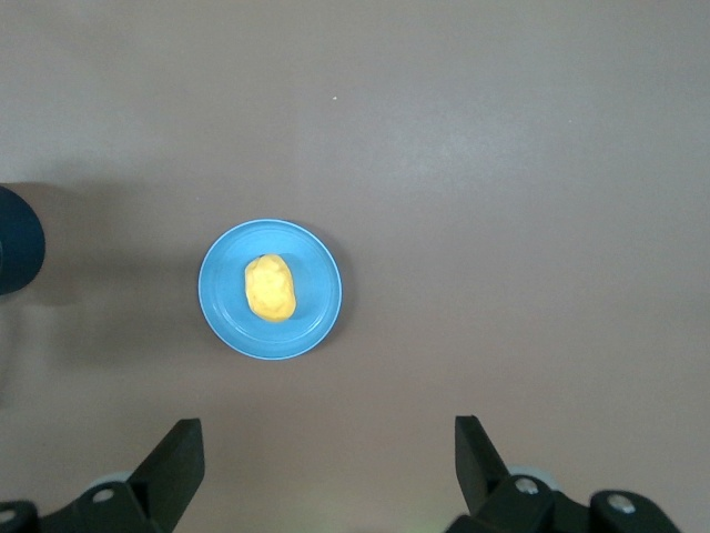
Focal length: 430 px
Given pixel (436, 59) and pixel (140, 374), return the one closer to the camera. Answer in a sentence. Of pixel (436, 59) and pixel (140, 374), the camera is closer to pixel (436, 59).
Find the distance between pixel (440, 228) and the camera. [inches] A rough figure will do. Answer in a sentence. In camera coordinates, pixel (440, 228) has a depth of 23 inches.
i need the depth for pixel (125, 237)
[inches] A rough figure will do. Answer in a sentence. The distance between the lens and pixel (125, 237) is 24 inches.
the depth at pixel (446, 248), in inches? A rough figure will do. Answer in a sentence. The distance between the lens and pixel (446, 248) is 23 inches.
What is the distance between the camera and pixel (514, 225), in inches? A rough figure will do. Answer in a sentence. Measured from the camera, pixel (514, 225) is 23 inches away.
Along the viewing direction, how far away is pixel (29, 170), in inches? A rough figure will do. Answer in a sentence. From where the picture was taken, pixel (29, 170) is about 23 inches away.
